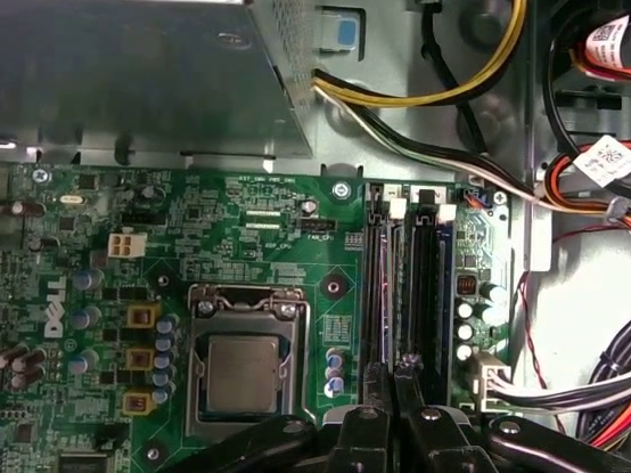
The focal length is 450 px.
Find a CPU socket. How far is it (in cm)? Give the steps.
Position in the image: (245, 364)
Edges: (190, 362), (306, 364)
Size in the image = sqrt((306 - 190)^2 + (364 - 362)^2) = 116 px
Actual size ≈ 5.0 cm
Distance from the camera = focal length * actual size / size in the image = 450 * 5.0 / 116 = 19.4 cm
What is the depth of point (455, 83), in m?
0.22
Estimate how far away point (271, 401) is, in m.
0.19
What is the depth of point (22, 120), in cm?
15.0
